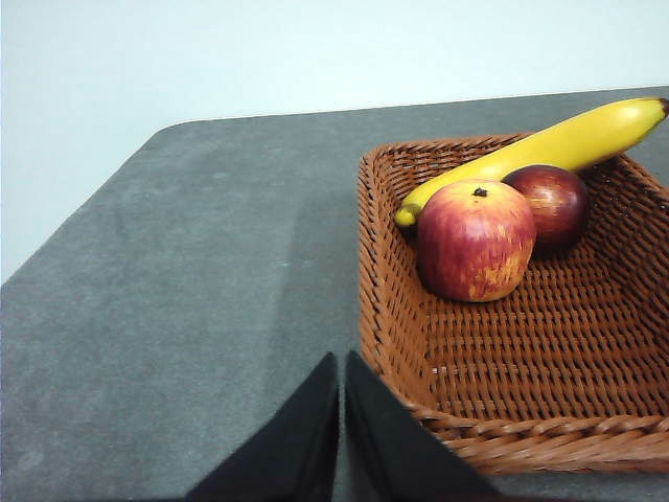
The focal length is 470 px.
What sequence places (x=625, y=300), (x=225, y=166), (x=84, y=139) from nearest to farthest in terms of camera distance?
(x=625, y=300) → (x=225, y=166) → (x=84, y=139)

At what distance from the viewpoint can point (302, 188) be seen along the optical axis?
483 millimetres

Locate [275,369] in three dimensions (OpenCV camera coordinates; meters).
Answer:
(-0.039, 0.069, 0.278)

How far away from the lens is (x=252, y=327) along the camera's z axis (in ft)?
1.021

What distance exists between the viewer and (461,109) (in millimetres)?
665

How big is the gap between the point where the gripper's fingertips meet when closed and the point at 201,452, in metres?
0.151

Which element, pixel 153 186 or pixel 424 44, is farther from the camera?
pixel 424 44

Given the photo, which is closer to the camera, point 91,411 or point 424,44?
point 91,411

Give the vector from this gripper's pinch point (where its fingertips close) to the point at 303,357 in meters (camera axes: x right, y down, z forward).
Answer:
(-0.024, 0.034, 0.162)

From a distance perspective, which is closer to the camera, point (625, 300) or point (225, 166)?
point (625, 300)

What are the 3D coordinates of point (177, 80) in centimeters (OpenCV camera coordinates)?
(-23.3, -24.2, 67.2)

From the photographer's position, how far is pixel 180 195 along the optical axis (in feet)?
1.619

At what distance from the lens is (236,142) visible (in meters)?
0.637

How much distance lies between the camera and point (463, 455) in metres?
0.165

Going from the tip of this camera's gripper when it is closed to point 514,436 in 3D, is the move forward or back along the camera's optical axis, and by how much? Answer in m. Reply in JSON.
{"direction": "forward", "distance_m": 0.047}

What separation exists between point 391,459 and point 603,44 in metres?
0.734

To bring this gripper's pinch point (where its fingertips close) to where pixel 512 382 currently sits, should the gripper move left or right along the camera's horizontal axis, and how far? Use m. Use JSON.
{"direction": "right", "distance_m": 0.088}

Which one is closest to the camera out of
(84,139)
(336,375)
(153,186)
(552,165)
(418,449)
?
(418,449)

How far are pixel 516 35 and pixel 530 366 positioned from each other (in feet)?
1.740

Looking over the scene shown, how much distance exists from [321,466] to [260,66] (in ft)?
2.139

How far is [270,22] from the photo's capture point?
63.3cm

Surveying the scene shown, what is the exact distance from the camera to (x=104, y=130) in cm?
70.8

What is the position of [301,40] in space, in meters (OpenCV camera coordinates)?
(-0.055, -0.285, 0.642)

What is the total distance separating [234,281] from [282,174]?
197mm

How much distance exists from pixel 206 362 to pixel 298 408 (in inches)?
8.41

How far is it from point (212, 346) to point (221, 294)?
0.053 metres

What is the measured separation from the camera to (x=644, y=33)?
2.087 feet
